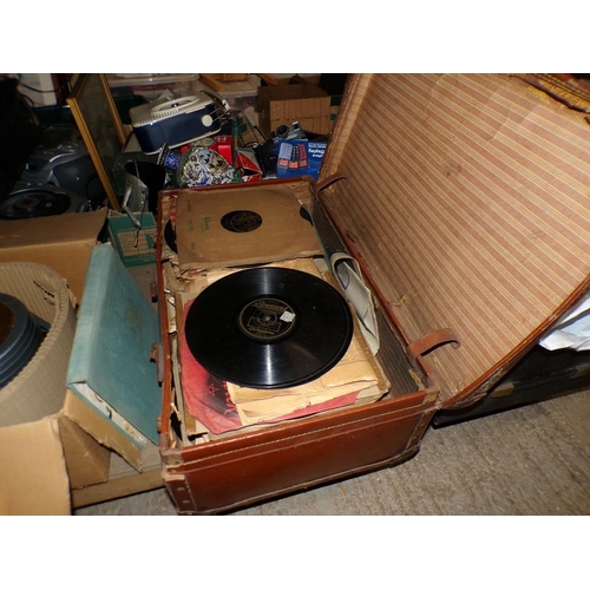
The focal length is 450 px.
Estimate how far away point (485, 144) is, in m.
0.617
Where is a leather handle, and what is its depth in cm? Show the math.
Position in the image: (432, 342)
Edges: (406, 351), (456, 334)
Size in pixels = sqrt((456 - 406)^2 + (351 - 334)^2) = 53 px
Actual size ≈ 7.2 cm
Depth = focal length * actual size / size in pixels = 450 * 7.2 / 53 = 61.1 cm
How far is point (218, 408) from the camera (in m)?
0.609
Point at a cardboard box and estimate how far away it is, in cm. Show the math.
Position in the image: (294, 107)
Edges: (259, 104), (329, 111)
Size in pixels = sqrt((329 - 259)^2 + (111 - 104)^2) = 70 px
Actual size ≈ 22.3 cm
Depth = focal length * actual size / size in pixels = 450 * 22.3 / 70 = 143.4 cm
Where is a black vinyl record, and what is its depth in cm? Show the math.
Position in the image: (269, 327)
Edges: (185, 329), (352, 326)
Size in pixels = sqrt((352 - 185)^2 + (329 - 326)^2) = 167 px
Actual size ≈ 25.7 cm
Depth = focal length * actual size / size in pixels = 450 * 25.7 / 167 = 69.3 cm
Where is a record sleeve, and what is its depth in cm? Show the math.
Position in the image: (242, 227)
Edges: (176, 228), (313, 227)
Size in pixels = sqrt((313 - 176)^2 + (228 - 227)^2) = 137 px
Actual size ≈ 25.7 cm
Depth = focal length * actual size / size in pixels = 450 * 25.7 / 137 = 84.4 cm
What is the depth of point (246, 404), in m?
0.607
